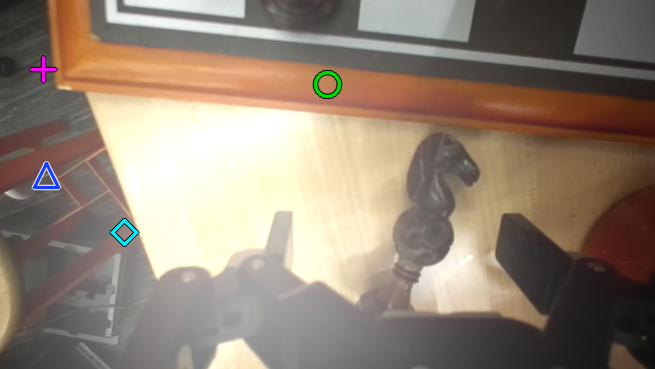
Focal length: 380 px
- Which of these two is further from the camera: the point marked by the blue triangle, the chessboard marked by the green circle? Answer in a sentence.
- Of the point marked by the blue triangle and the chessboard marked by the green circle, the camera is farther from the point marked by the blue triangle.
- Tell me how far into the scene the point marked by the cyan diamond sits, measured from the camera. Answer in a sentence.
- The point marked by the cyan diamond is at a depth of 94.9 cm.
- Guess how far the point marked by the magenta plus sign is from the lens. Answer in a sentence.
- From the viewpoint of this photo, the point marked by the magenta plus sign is 109.4 cm away.
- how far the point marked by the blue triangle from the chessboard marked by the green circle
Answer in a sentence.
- As the crow flies, the point marked by the blue triangle to the chessboard marked by the green circle is 130.1 cm.
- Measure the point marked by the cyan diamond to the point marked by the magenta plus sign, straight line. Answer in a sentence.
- The vector from the point marked by the cyan diamond to the point marked by the magenta plus sign has a length of 57.2 cm.
